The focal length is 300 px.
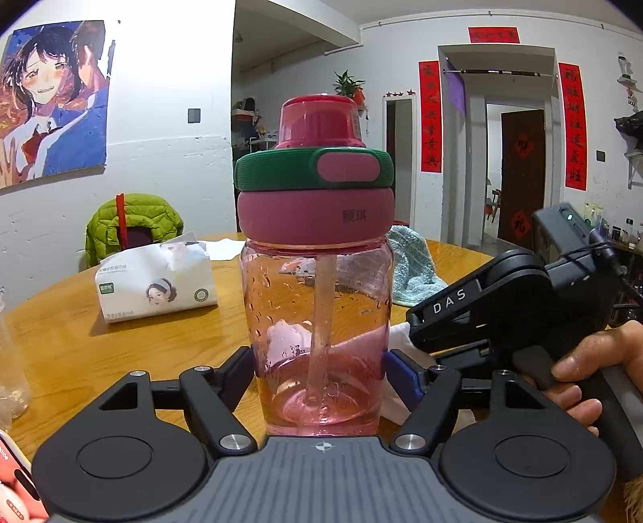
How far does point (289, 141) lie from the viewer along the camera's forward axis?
0.091m

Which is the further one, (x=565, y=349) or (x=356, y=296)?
(x=565, y=349)

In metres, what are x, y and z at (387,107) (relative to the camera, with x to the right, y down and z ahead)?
(0.596, -1.674, 2.510)

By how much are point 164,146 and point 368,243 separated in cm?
171.9

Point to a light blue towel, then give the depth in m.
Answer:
[414,265], 0.395 m

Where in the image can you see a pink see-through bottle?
[317,305]

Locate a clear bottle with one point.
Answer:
(12, 374)

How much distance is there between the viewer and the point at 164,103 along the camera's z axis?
4.170 feet

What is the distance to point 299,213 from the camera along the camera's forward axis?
8.7 centimetres

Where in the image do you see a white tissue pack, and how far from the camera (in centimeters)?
[157, 281], 31.5 centimeters

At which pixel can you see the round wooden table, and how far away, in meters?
[120,334], 0.286 meters

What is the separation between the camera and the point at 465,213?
136.85 inches

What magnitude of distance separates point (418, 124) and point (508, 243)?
2.446m

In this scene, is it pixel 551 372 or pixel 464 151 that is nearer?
pixel 551 372

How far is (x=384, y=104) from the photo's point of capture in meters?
2.498

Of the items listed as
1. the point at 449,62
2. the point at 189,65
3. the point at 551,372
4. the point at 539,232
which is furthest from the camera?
the point at 449,62

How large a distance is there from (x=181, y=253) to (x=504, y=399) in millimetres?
358

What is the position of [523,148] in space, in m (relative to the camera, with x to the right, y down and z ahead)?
(2.619, -1.749, 3.044)

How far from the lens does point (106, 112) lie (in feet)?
3.362

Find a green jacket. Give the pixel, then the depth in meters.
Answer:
(133,221), 1.167 meters

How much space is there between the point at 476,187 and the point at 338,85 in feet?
7.082

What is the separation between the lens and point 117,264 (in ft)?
0.994

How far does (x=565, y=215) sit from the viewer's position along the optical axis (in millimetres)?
143
